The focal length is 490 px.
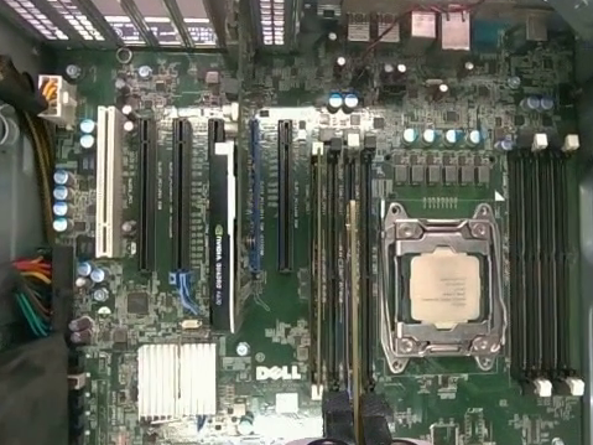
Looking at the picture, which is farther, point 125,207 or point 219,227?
point 125,207

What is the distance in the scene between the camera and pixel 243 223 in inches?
9.30

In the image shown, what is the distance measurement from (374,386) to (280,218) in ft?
0.375

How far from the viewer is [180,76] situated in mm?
300

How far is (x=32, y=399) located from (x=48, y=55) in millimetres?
191

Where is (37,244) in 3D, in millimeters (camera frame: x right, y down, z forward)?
(-145, 13, 282)

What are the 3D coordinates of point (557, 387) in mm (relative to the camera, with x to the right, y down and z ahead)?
(155, 98, 281)

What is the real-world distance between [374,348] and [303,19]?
0.202 meters

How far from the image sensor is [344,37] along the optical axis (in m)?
0.296

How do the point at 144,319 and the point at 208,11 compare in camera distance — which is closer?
the point at 208,11

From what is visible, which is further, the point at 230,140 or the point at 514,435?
the point at 514,435

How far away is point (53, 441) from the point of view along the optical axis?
0.820 ft

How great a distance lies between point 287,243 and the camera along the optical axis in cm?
29.3

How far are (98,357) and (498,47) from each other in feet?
1.015

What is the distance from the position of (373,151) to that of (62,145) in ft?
0.598

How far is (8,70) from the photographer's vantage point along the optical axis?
9.36 inches

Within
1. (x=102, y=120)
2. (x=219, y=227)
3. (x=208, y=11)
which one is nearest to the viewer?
(x=219, y=227)

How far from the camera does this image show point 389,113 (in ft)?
0.991

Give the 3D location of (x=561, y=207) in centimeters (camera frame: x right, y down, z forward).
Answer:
(16.7, -0.9, 29.9)

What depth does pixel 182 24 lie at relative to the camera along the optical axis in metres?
0.267

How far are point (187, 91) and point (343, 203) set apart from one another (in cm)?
11.6

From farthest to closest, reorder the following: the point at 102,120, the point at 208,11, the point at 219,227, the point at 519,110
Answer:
the point at 519,110
the point at 102,120
the point at 208,11
the point at 219,227

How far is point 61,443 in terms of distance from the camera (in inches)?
10.14
